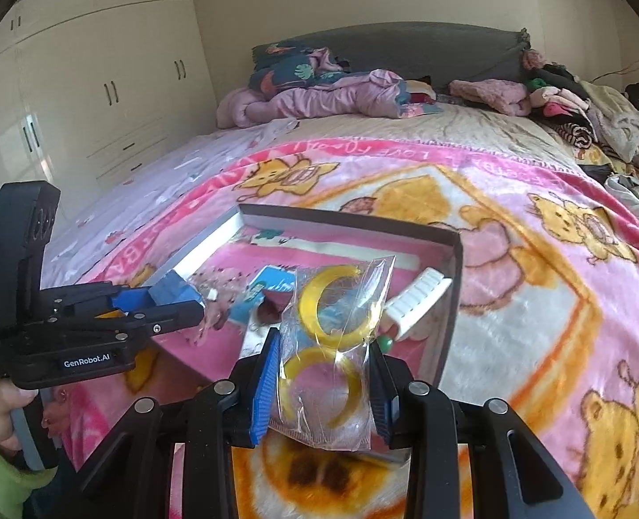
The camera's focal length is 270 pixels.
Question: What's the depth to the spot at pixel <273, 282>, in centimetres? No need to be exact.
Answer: roughly 29 cm

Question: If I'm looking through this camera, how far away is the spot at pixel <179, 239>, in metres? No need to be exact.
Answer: roughly 0.41 m

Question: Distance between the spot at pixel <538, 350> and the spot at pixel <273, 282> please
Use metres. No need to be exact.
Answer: roughly 0.27 m

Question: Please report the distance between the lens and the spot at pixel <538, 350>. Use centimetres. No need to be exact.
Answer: roughly 17 cm

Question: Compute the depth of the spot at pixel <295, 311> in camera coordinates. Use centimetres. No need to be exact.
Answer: roughly 12 cm

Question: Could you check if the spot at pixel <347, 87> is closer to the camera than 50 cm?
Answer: nope

